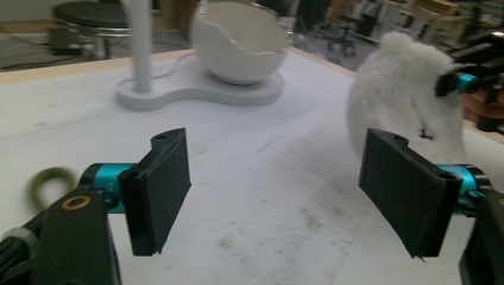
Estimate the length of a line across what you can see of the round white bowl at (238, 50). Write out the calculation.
Actual size ≈ 13.0 cm
Edge pixels: (191, 41), (289, 45)
Size in the image = √((289 - 191)² + (45 - 41)²) = 98 px
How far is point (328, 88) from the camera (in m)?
0.467
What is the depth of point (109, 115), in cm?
26.8
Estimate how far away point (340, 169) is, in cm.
27.8
